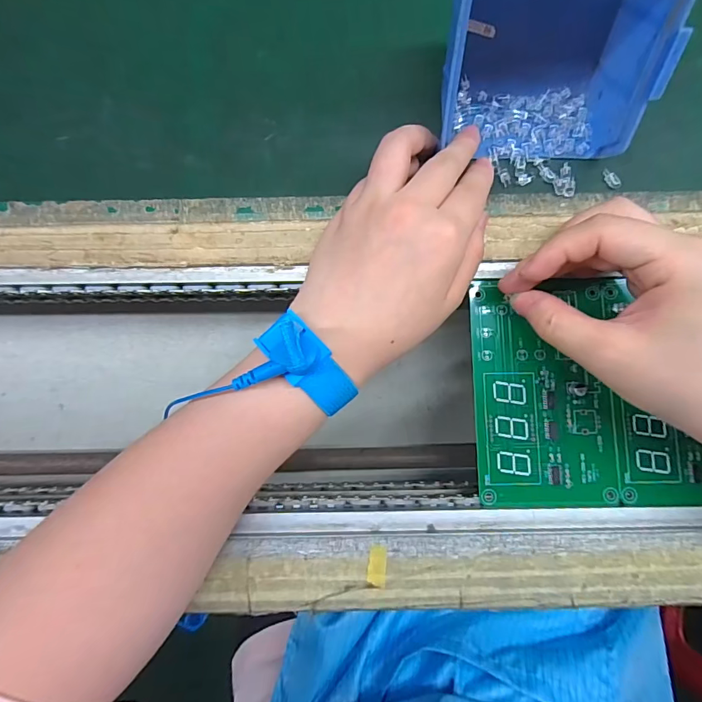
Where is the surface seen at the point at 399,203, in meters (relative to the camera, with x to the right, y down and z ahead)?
(0.023, -0.070, 0.196)

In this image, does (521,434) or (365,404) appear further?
(365,404)

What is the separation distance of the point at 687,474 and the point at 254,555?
0.24 metres

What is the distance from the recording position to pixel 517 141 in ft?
0.79

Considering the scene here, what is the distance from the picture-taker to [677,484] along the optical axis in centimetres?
25.0

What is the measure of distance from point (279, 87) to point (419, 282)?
0.16m

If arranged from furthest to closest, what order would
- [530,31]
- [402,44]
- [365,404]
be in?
[365,404] → [402,44] → [530,31]

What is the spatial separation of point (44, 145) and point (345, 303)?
20.9 centimetres

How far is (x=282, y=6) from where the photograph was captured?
24.9 cm

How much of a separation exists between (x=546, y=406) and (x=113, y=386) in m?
0.32

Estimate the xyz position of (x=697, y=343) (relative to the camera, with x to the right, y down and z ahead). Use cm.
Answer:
(14.0, -0.4, 17.5)

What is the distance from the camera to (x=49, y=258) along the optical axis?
242mm

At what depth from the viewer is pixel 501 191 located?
0.791 ft

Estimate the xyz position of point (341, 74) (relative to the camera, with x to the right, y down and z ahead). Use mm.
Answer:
(-6, -170, 246)

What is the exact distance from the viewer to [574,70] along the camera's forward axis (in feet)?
0.76

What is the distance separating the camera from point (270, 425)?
0.20 meters

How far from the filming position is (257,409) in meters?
0.20

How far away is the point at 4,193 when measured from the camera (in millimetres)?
241

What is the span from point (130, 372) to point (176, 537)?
0.678 feet

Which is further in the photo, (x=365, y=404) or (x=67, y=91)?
(x=365, y=404)

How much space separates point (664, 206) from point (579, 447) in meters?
0.15

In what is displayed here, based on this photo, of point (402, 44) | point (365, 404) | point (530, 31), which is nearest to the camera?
point (530, 31)

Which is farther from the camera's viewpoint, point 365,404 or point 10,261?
point 365,404
